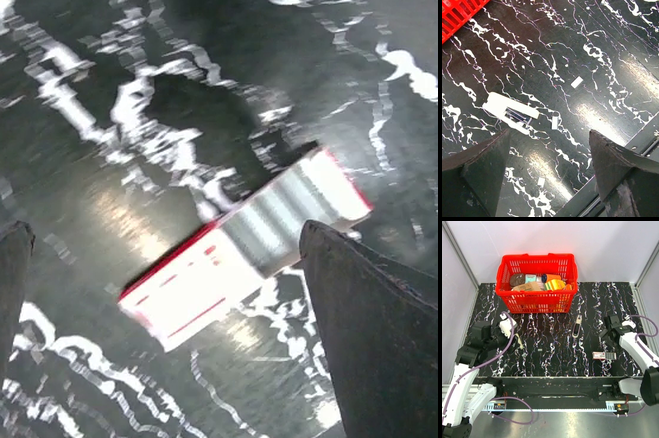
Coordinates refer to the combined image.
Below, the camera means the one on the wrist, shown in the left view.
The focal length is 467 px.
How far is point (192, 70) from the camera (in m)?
0.218
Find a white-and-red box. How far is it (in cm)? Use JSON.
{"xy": [246, 248], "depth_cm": 23.1}
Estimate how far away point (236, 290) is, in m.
0.233
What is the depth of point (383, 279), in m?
0.094
